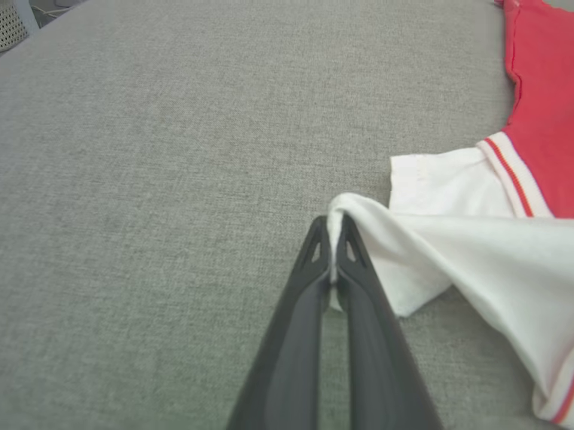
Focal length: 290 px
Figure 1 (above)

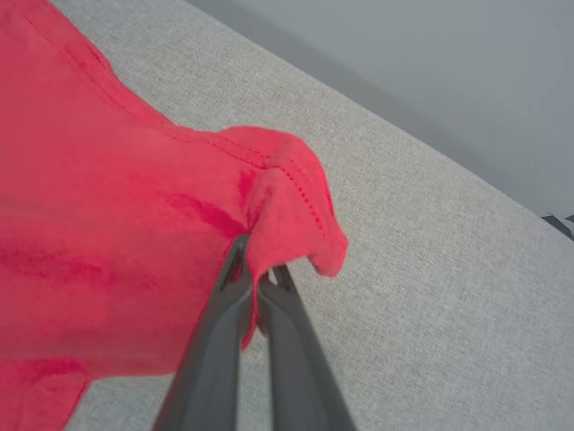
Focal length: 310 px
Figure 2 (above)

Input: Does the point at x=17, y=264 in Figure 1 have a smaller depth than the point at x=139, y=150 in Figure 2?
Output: Yes
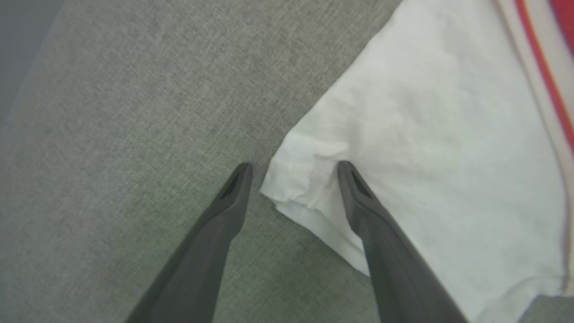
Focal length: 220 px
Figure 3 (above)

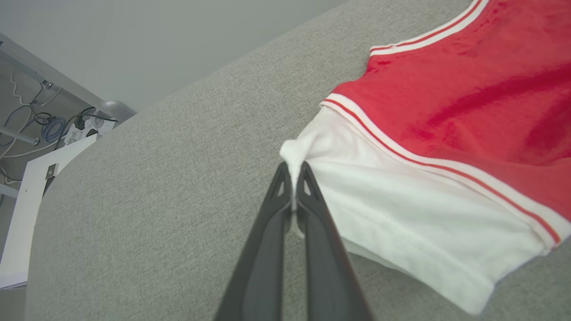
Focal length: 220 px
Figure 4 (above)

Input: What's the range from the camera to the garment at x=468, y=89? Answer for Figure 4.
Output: 0.153 meters
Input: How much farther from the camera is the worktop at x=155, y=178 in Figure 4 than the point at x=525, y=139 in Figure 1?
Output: 0.065 meters
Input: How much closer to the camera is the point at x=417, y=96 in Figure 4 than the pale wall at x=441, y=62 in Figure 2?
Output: 0.226 meters
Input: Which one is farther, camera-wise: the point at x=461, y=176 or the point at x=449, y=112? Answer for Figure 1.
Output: The point at x=449, y=112
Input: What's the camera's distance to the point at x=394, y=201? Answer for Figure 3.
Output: 0.105 meters
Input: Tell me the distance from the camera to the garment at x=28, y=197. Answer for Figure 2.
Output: 0.159 meters
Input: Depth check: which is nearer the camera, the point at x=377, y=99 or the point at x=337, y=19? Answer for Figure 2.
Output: The point at x=337, y=19
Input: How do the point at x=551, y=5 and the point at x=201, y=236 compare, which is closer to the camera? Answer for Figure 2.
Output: The point at x=201, y=236
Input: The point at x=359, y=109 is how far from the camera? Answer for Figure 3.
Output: 0.106 meters
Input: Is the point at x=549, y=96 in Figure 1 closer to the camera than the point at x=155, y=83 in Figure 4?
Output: Yes
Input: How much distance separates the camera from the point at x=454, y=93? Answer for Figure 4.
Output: 0.155 meters
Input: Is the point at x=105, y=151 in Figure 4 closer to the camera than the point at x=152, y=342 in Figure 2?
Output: No
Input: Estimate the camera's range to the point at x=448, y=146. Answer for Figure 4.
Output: 0.143 meters
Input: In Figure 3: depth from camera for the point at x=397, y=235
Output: 0.065 meters
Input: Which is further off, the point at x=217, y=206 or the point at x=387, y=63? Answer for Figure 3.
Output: The point at x=387, y=63
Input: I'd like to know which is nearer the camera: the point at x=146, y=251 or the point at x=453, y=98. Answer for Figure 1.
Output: The point at x=146, y=251
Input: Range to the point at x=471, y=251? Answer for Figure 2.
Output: 0.251 meters
